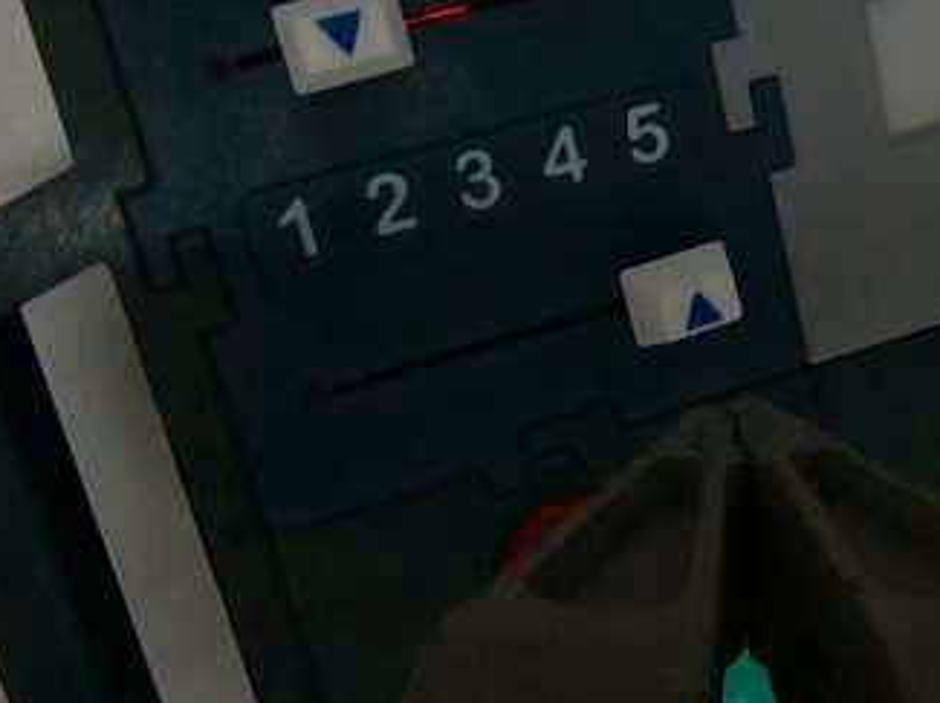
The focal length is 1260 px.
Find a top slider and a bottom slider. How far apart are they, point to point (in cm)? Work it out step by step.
Top slider: pixel (339, 36), depth ≈ 18.6 cm
Bottom slider: pixel (681, 305), depth ≈ 20.8 cm
Difference across the image ≈ 6.6 cm
Depth difference = 20.8 − 18.6 = 2.2 cm
Total distance = √(difference across the image² + depth difference²) = √(6.6² + 2.2²) = 7.0 cm
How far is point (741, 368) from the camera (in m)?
0.23
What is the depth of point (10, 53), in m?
0.27
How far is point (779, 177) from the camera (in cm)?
22.4
